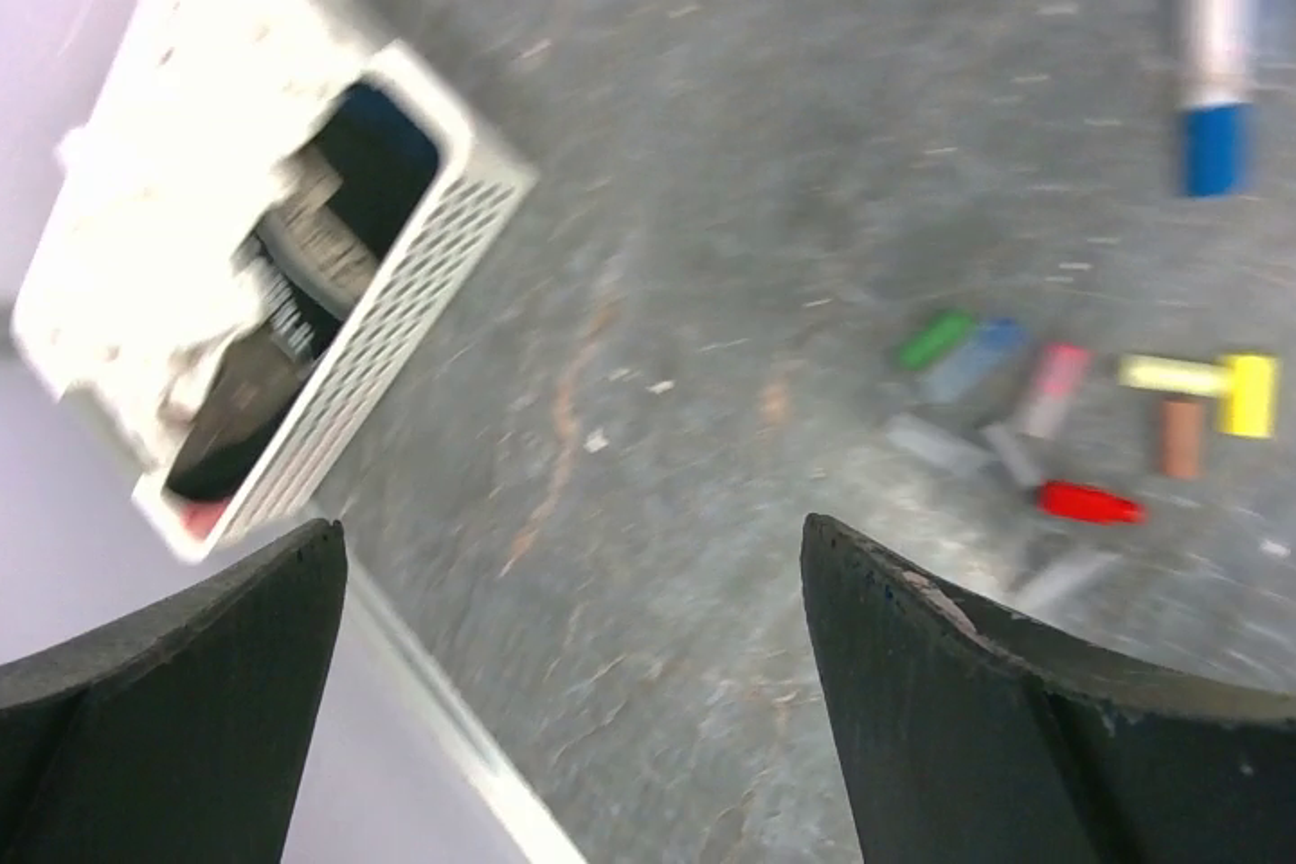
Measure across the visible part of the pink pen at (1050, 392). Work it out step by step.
Actual size: about 3.9 cm
Edges: (1032, 435), (1071, 347)
Size in pixels = sqrt((1071 - 1032)^2 + (435 - 347)^2) = 96 px
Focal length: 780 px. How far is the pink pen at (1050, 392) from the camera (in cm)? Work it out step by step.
Depth = focal length * actual size / size in pixels = 780 * 3.9 / 96 = 31.7 cm
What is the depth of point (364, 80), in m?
0.358
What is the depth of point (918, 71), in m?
0.326
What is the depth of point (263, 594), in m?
0.108
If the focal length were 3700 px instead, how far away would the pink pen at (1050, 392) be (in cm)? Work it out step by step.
Depth = focal length * actual size / size in pixels = 3700 * 3.9 / 96 = 150.3 cm
